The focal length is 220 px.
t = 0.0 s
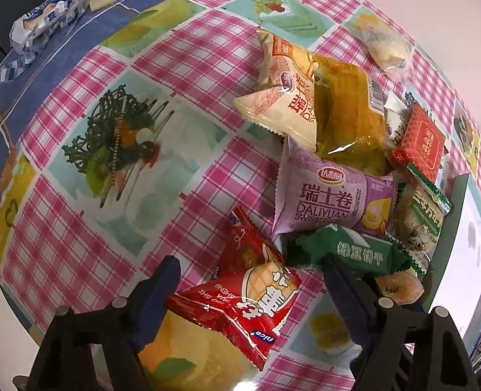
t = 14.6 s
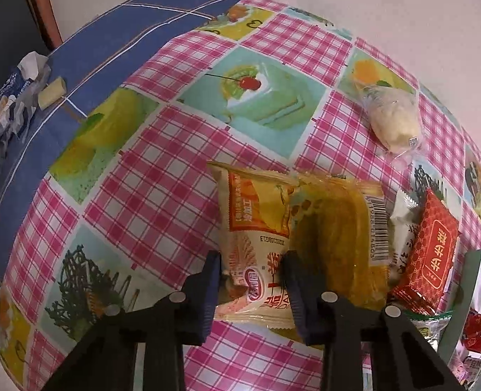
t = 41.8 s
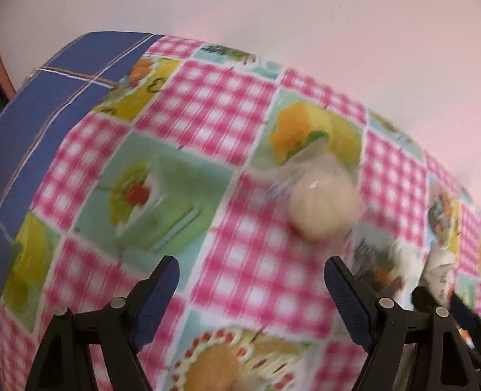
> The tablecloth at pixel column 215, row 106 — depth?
Around 21.5 centimeters.
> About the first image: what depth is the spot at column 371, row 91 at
Roughly 11.8 centimeters from the viewpoint.
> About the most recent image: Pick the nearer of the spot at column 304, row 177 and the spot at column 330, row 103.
The spot at column 304, row 177 is nearer the lens.
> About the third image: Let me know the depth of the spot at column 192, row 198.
It's 17.6 centimeters away.
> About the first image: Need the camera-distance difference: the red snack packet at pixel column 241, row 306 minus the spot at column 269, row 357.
Something like -3.6 centimeters.
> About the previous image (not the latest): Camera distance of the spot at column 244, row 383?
11.1 centimeters.
